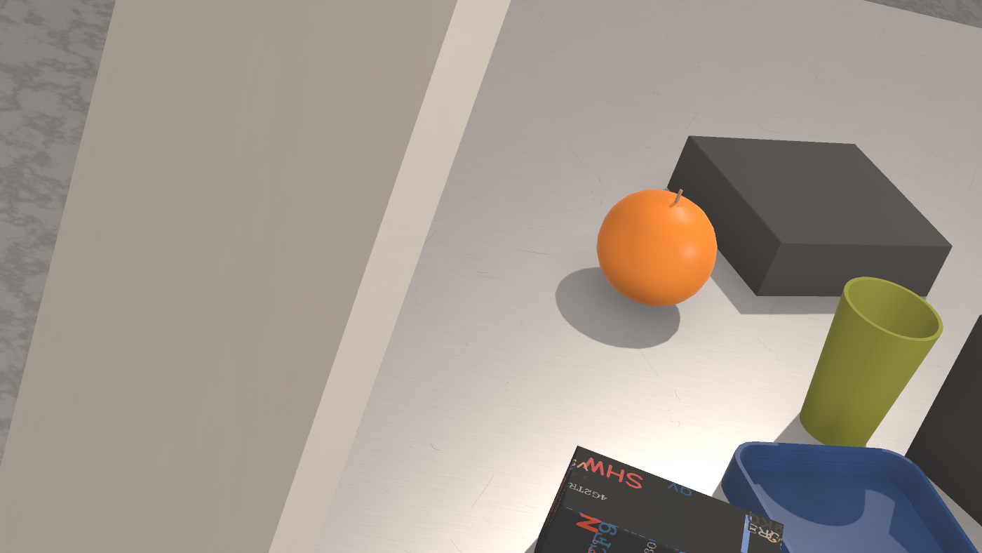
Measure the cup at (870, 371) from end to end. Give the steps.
Actual span ≈ 11.2 cm
Edge pixels: (845, 445), (901, 286)
Span in the image = √((901 - 845)² + (445 - 286)²) = 169 px
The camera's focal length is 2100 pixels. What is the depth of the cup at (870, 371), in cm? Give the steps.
Distance = focal length · actual span / span in the image = 2100 · 11.2 / 169 = 139.2 cm
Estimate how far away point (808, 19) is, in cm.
202.1
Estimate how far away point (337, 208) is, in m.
0.93
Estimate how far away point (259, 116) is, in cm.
116.1
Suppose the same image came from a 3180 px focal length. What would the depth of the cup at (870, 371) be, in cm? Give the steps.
Distance = focal length · actual span / span in the image = 3180 · 11.2 / 169 = 210.7 cm
